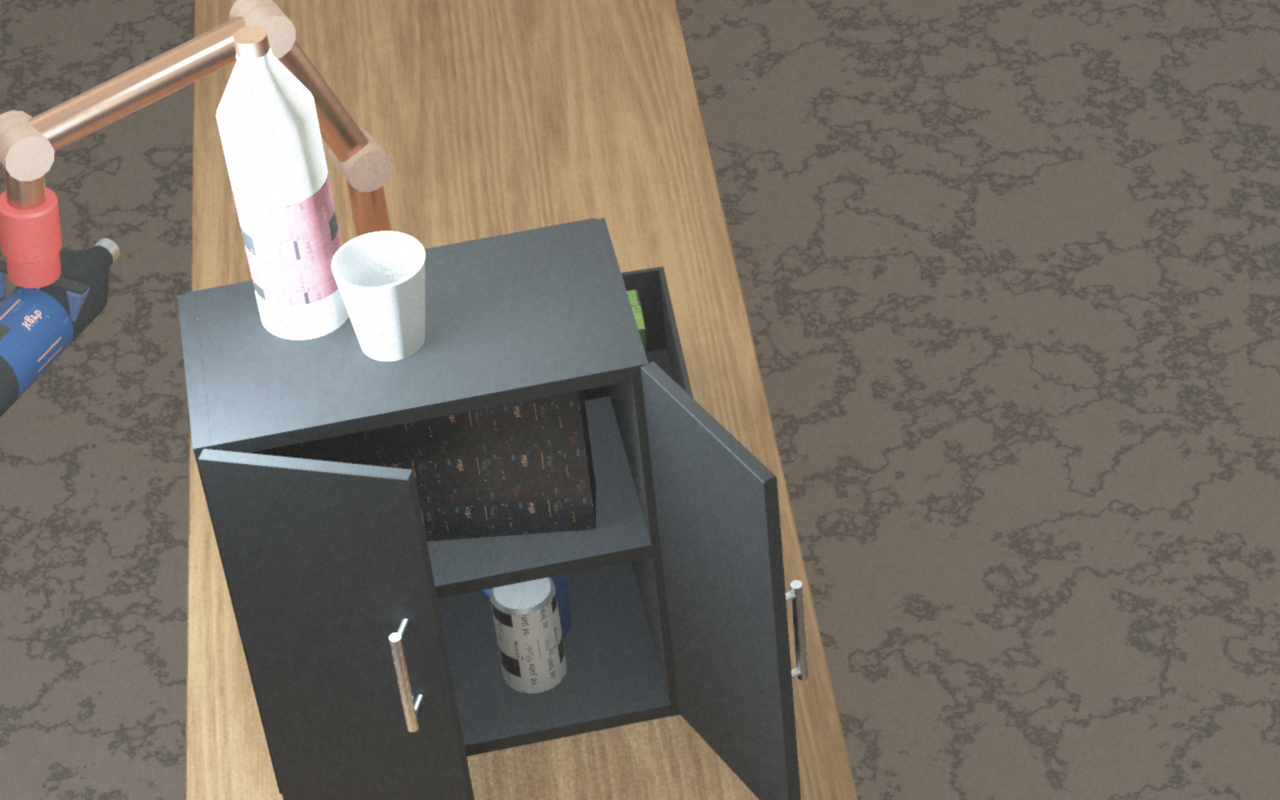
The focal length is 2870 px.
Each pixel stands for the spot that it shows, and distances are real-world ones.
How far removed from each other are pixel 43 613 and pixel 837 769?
1.619 m

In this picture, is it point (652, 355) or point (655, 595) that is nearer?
point (655, 595)

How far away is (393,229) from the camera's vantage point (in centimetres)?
359.0

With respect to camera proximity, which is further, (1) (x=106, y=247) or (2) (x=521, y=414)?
(1) (x=106, y=247)

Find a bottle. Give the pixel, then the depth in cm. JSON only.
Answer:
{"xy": [48, 319], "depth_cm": 321.8}

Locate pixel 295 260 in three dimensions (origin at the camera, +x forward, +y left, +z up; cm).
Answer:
(263.0, 31.6, 12.8)

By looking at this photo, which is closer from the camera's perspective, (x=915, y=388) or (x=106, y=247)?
(x=106, y=247)

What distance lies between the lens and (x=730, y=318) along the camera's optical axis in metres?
3.398

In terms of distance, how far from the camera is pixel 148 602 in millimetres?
4079

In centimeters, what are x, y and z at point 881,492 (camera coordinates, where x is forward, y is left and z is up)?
(412.1, -34.7, -13.3)

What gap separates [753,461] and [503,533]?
0.373 meters

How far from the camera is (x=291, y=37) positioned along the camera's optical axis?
318.8 centimetres

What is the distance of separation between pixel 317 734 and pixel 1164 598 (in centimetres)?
152.2

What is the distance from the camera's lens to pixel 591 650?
297.7 centimetres

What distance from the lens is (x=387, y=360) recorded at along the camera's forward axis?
2.654 m

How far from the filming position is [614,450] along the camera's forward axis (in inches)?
113.07

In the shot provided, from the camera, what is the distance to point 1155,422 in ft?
13.726

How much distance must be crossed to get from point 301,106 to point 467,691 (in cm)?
69.6
